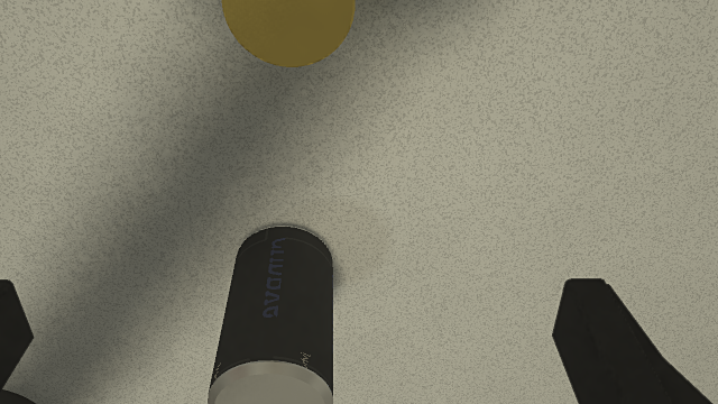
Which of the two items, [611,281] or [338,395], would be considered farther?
[338,395]

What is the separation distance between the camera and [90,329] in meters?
0.444

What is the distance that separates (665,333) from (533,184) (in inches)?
7.55

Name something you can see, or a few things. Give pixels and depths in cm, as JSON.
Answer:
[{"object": "can", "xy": [277, 322], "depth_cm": 32.1}]

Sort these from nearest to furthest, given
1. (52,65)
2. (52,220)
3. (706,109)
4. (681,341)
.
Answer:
(52,65) < (706,109) < (52,220) < (681,341)

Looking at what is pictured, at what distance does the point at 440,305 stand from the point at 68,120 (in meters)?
0.278

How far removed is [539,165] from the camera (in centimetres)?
37.9

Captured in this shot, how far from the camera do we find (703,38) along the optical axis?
13.22 inches

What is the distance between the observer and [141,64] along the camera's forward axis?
1.089 ft

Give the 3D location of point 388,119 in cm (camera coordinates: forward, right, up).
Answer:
(35.7, 1.8, 4.9)

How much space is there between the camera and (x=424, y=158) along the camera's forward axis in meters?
0.373

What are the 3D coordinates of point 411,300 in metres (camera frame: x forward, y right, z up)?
(0.440, 0.038, -0.072)

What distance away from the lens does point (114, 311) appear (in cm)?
43.5

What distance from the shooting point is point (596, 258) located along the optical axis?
0.424 metres

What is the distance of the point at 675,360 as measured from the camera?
490 mm

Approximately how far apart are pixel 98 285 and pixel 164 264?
0.172 ft

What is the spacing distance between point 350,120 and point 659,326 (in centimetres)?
29.9
